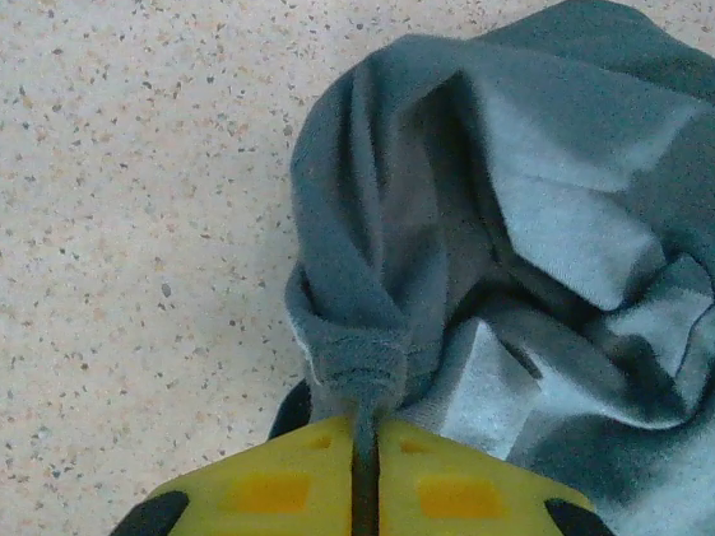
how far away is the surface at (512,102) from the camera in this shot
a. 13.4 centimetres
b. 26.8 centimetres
a
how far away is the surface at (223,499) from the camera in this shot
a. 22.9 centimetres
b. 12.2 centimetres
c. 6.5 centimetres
c
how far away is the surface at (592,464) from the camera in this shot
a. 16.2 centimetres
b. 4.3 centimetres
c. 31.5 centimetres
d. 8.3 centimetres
a
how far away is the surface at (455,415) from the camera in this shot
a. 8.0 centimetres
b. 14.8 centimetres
b
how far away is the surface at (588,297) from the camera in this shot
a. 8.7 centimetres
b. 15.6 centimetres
b
